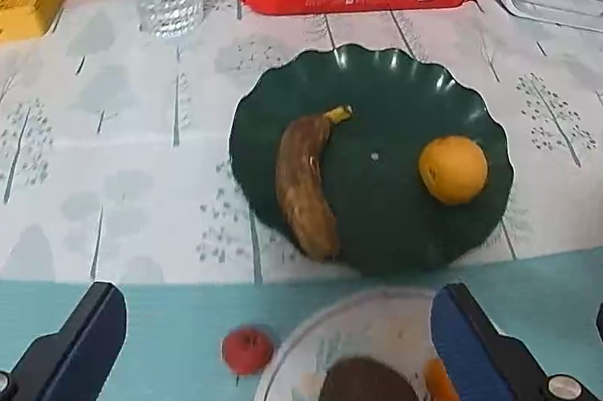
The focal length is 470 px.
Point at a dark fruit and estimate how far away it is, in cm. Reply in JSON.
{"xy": [247, 348], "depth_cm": 28.3}
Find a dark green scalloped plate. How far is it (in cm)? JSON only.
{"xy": [404, 103], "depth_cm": 43.5}
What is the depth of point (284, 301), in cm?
33.1
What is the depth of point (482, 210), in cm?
35.5
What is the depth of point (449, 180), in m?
0.344
